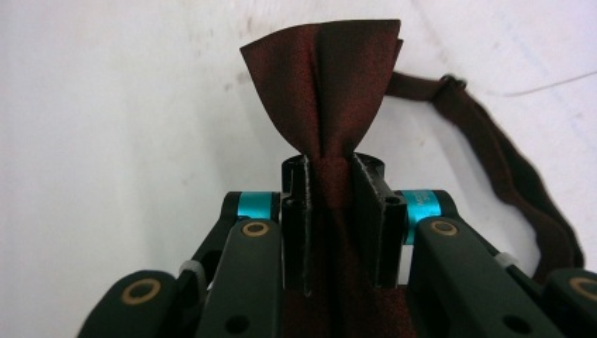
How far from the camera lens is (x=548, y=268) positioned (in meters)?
0.118

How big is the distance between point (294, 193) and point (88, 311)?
11.6 cm

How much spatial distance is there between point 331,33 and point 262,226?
0.065m

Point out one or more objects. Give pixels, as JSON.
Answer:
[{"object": "dark red bow tie", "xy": [331, 90]}]

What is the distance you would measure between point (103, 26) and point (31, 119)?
0.064 meters

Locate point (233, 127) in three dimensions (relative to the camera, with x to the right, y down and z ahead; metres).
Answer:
(-0.032, -0.020, 0.152)

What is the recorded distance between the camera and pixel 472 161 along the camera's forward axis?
0.140 metres

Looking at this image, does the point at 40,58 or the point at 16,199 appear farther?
the point at 40,58

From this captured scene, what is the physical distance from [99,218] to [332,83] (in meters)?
0.125

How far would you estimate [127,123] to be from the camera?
0.157 meters

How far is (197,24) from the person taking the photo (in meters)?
0.170

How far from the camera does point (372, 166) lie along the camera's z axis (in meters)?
0.095

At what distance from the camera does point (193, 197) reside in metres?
0.143

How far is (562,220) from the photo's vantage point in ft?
0.407

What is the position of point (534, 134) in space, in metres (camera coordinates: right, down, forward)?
(0.110, -0.016, 0.141)

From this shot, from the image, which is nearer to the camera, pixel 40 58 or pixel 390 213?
pixel 390 213

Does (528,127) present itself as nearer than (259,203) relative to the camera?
No

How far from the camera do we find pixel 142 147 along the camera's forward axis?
5.99 inches
